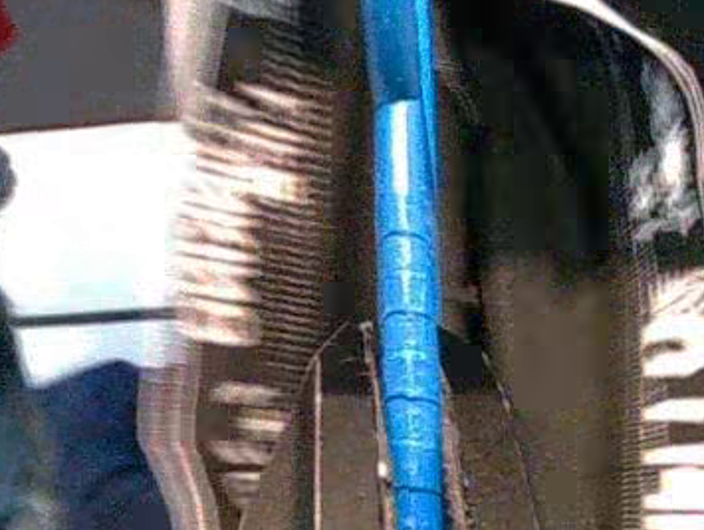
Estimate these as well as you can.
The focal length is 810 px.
Query: From this vantage point, how far off is the surface at [320, 388]?
Result: approx. 85 mm
Query: Check which of the surface at [294, 503] and the surface at [330, 235] is farther from the camera.
Result: the surface at [330, 235]
Query: Depth reading at the surface at [244, 239]?
Result: approx. 135 mm
